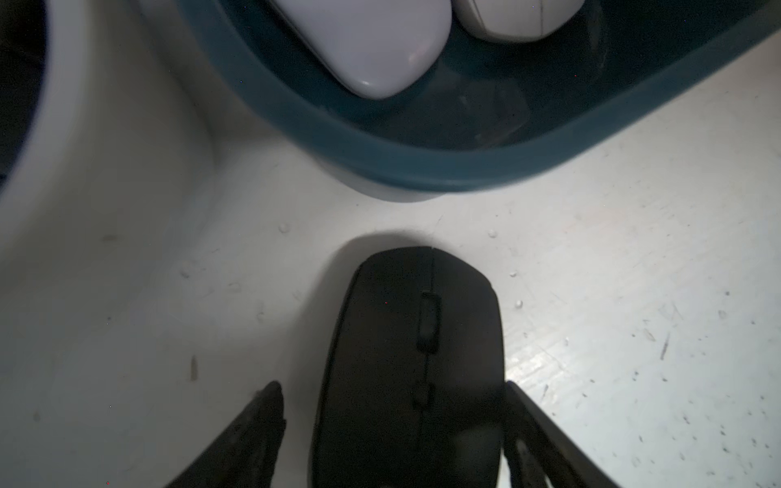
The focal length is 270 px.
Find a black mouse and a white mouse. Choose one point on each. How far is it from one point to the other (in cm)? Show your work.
Black mouse: at (408, 425), depth ≈ 7.5 cm
White mouse: at (500, 21), depth ≈ 10.3 cm
Offset across the image ≈ 13.0 cm
Depth offset = 10.3 - 7.5 = 2.8 cm
Straight-line distance = sqrt(offset across the image^2 + depth offset^2) = sqrt(13.0^2 + 2.8^2) = 13.3 cm
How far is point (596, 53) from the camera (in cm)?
11.8
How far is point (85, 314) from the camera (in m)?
0.094
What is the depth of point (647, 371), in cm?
11.5
